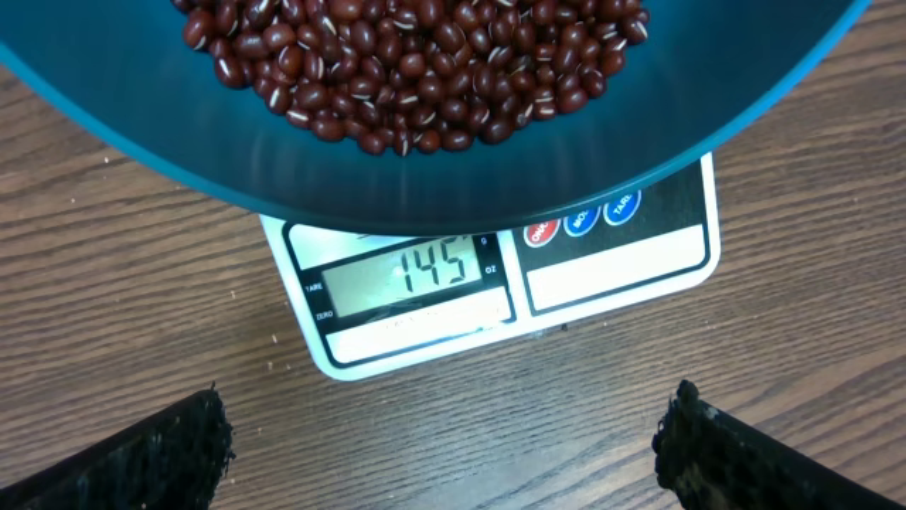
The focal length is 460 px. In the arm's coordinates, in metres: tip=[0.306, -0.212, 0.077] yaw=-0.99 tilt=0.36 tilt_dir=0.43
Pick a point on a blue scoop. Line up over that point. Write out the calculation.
Blue scoop: at (99, 54)
Spot straight below the gripper: (440, 331)
Gap right in the picture ~ -0.063 m
Gap up in the picture ~ 0.070 m
Picture right, in the arm's axes = (cos(yaw), sin(yaw)) = (cos(-0.99), sin(-0.99)) = (0.549, -0.836)
Picture up, in the arm's axes = (-sin(yaw), cos(yaw)) = (0.836, 0.549)
Move = gap right * picture right + gap up * picture up = -0.063 * (0.549, -0.836) + 0.070 * (0.836, 0.549) = (0.024, 0.091) m
Goal = tip + move = (0.306, -0.212) + (0.024, 0.091) = (0.330, -0.121) m
Length of the move = sqrt(0.024**2 + 0.091**2) = 0.094 m
Lined up already (within 0.02 m)? 0.094 >= 0.02, so no
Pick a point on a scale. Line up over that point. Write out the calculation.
Scale: at (404, 299)
Spot straight below the gripper: (440, 331)
Gap right in the picture ~ -0.013 m
Gap up in the picture ~ 0.012 m
Picture right, in the arm's axes = (cos(yaw), sin(yaw)) = (cos(-0.99), sin(-0.99)) = (0.549, -0.836)
Picture up, in the arm's axes = (-sin(yaw), cos(yaw)) = (0.836, 0.549)
Move = gap right * picture right + gap up * picture up = -0.013 * (0.549, -0.836) + 0.012 * (0.836, 0.549) = (0.003, 0.017) m
Goal = tip + move = (0.306, -0.212) + (0.003, 0.017) = (0.309, -0.195) m
Length of the move = sqrt(0.003**2 + 0.017**2) = 0.017 m
Lined up already (within 0.02 m)? 0.017 < 0.02, so yes
